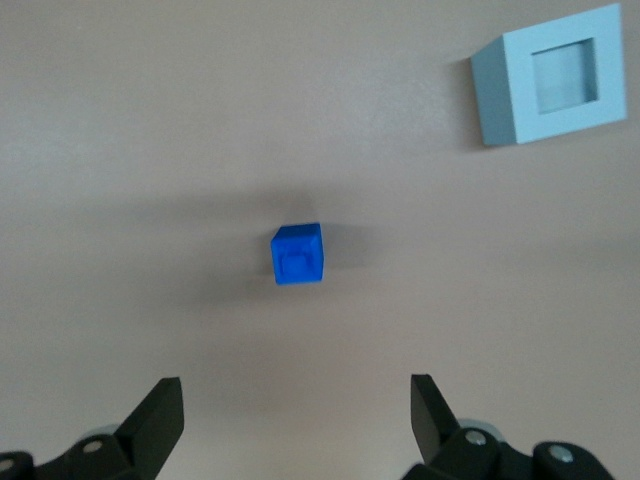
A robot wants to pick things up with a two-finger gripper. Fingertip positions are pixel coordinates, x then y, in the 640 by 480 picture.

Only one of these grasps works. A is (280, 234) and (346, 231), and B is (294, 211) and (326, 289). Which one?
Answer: B

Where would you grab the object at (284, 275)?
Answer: [[266, 257], [331, 250]]

